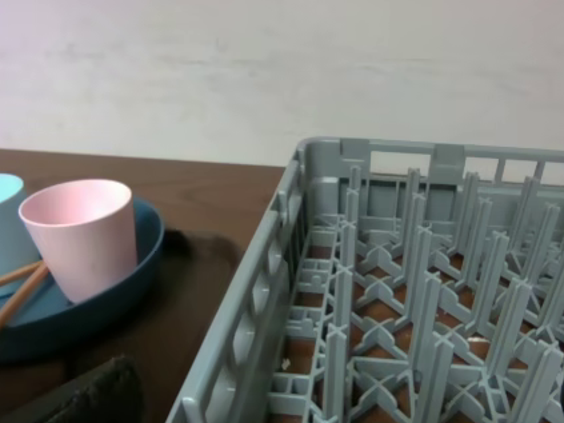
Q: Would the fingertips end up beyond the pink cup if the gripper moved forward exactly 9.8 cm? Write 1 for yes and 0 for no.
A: 0
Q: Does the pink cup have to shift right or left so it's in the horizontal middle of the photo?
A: right
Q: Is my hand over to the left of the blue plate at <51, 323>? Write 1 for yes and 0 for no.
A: 0
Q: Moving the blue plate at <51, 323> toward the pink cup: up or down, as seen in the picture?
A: up
